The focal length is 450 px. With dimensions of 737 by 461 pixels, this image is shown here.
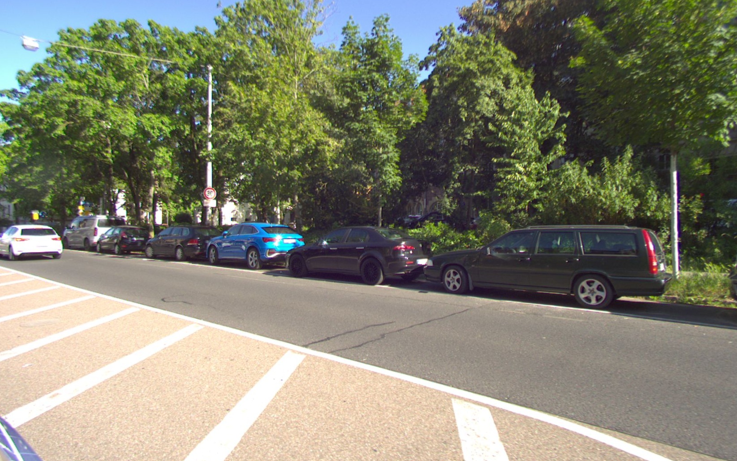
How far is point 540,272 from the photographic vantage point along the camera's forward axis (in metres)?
8.34

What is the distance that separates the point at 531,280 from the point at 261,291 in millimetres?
6249

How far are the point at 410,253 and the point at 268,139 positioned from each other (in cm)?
1032

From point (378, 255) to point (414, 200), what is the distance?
1326 centimetres

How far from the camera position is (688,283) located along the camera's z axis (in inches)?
359

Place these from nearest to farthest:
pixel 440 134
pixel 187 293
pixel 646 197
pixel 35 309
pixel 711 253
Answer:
pixel 35 309
pixel 187 293
pixel 711 253
pixel 646 197
pixel 440 134

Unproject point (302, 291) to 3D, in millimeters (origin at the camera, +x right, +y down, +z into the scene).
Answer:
(-1629, 1444, 10997)

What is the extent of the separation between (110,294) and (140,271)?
6.79 meters

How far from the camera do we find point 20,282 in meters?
12.6

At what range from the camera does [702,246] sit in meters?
12.3

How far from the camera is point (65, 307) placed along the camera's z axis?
8.65 metres

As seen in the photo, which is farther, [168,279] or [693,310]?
[168,279]

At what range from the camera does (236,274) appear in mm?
15371

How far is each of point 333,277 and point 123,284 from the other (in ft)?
19.2

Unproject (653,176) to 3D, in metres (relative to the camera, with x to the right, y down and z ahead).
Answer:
(9.29, -1.71, 14.69)

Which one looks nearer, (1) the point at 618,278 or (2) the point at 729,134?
(1) the point at 618,278

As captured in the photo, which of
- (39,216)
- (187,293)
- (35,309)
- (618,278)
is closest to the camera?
(618,278)

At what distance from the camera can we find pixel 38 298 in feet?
31.1

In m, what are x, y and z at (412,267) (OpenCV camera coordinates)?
(1.03, 0.84, 10.60)

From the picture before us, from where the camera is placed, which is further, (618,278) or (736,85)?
(736,85)

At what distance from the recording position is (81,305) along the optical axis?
8691 millimetres

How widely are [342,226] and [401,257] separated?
583 inches

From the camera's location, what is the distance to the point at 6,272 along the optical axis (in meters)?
15.7
